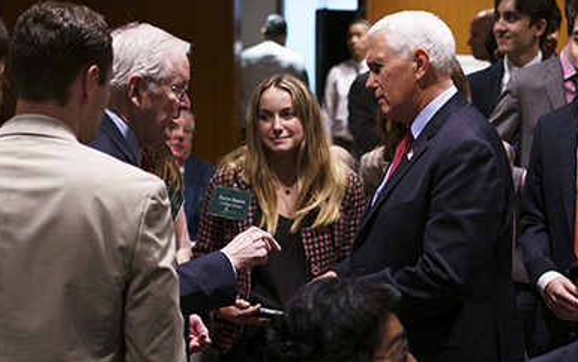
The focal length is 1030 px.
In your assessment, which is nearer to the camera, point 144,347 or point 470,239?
point 144,347

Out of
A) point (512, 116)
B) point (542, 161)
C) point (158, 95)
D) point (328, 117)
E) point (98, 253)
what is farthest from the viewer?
point (328, 117)

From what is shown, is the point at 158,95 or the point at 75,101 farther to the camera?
the point at 158,95

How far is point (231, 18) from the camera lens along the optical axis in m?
9.55

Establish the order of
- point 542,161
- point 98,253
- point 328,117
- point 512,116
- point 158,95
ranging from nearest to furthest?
point 98,253 → point 158,95 → point 542,161 → point 512,116 → point 328,117

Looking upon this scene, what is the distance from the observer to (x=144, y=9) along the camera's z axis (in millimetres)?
9688

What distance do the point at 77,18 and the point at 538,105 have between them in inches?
100

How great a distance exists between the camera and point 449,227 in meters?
2.58

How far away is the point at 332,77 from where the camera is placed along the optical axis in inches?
335

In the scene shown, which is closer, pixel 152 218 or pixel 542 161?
pixel 152 218

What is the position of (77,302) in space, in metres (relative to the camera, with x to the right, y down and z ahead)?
(-0.37, 0.22, 1.90)

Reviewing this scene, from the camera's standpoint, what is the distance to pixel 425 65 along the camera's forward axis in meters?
2.72

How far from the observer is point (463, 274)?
8.39ft

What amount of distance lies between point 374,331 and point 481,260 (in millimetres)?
1046

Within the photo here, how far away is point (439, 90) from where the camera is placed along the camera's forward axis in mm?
2761

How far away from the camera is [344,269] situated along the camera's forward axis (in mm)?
2843

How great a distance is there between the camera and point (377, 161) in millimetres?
4181

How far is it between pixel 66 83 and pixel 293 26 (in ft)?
37.5

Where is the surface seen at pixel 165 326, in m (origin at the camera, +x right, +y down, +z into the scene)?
(-0.23, 0.27, 1.96)

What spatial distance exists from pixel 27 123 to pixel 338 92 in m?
6.55

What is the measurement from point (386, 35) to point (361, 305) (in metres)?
1.28

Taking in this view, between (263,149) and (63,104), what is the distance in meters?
1.60

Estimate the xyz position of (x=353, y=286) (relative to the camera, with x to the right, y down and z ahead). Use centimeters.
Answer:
(10, 17, 164)
